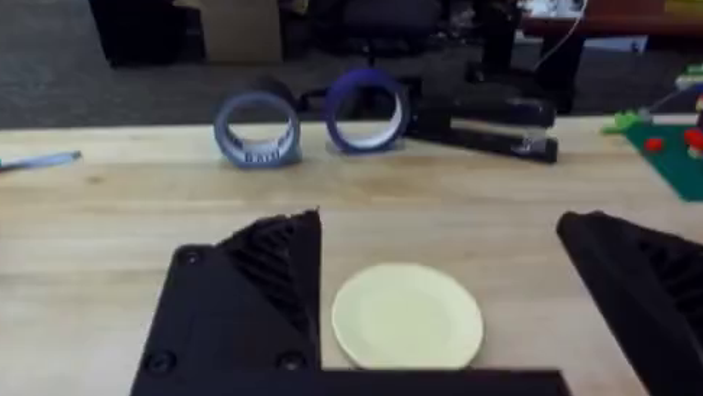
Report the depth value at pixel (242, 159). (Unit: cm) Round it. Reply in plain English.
The camera is 59 cm from pixel (242, 159).
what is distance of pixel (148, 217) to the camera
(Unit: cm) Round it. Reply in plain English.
Its depth is about 52 cm.
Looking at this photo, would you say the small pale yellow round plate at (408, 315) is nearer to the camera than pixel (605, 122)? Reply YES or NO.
YES
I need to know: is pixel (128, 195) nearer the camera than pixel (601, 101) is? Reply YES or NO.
YES
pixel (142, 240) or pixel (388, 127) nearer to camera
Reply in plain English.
Pixel (142, 240) is closer.
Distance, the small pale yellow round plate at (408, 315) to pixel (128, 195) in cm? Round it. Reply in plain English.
33 cm or so.
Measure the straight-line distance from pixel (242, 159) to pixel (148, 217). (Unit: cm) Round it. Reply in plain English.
approx 12 cm
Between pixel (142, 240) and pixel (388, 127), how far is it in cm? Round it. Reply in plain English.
Around 30 cm, point to point.
